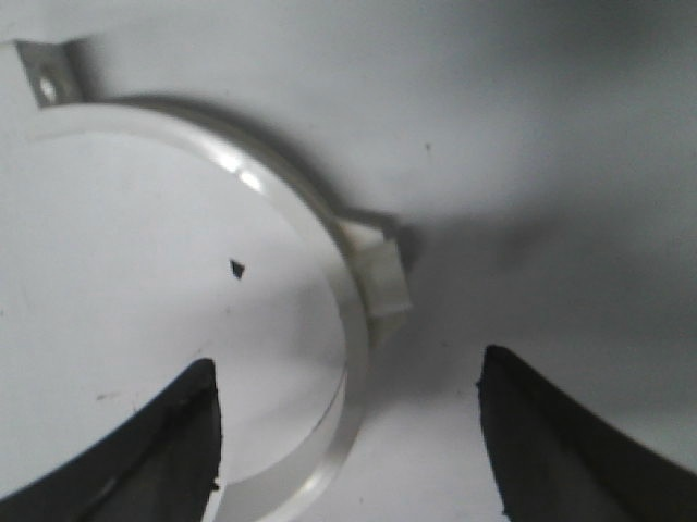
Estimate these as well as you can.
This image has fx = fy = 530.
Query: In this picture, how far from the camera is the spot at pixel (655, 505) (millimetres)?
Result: Around 61 millimetres.
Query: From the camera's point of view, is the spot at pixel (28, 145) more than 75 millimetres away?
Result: yes
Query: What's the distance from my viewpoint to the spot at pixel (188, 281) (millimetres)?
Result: The spot at pixel (188, 281) sits about 153 millimetres away.
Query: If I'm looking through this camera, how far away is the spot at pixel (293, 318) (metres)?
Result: 0.155 metres from the camera.
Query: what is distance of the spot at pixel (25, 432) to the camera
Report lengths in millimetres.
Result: Roughly 168 millimetres.
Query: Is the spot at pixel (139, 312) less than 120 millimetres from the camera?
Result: no
